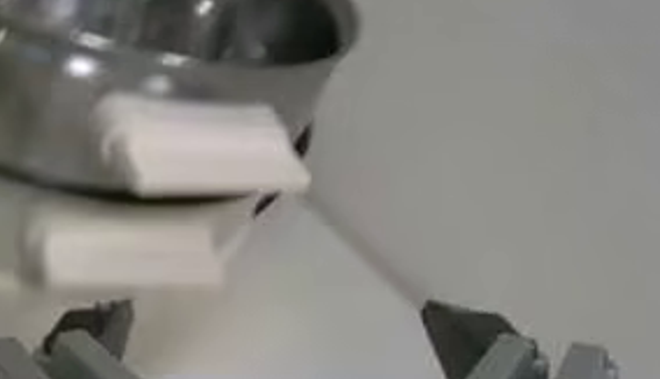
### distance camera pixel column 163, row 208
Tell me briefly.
Depth: 0.339 m.

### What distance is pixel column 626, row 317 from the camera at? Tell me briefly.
Roughly 0.552 m.

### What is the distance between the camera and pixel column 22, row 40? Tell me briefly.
I'd estimate 0.276 m.

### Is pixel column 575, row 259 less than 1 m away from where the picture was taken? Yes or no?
yes

